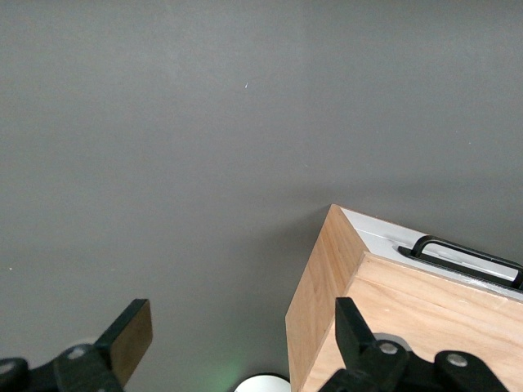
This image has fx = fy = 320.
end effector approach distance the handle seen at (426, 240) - 256 mm
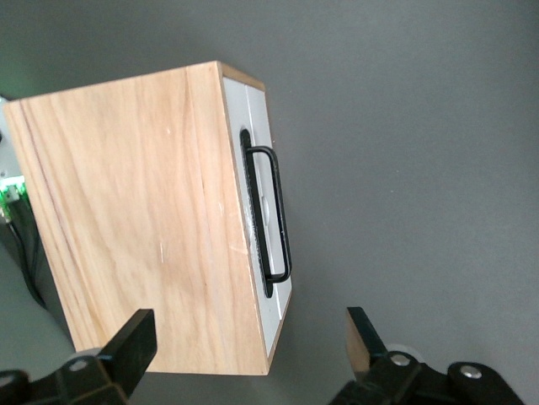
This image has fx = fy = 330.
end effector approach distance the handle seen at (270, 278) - 232 mm
